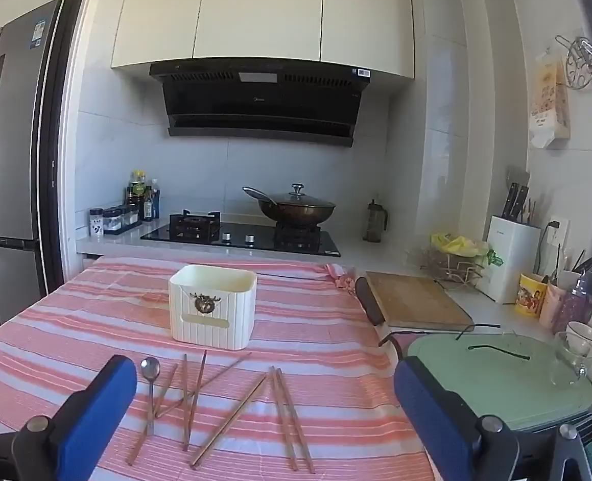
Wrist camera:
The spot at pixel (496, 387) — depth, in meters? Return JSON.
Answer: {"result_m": 0.39}
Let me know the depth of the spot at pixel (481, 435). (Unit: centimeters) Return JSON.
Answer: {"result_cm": 6}
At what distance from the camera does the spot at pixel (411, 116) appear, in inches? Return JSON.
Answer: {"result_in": 45}
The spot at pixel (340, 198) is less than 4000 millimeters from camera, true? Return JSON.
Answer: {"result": true}
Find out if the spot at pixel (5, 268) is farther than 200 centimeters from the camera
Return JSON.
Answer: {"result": false}
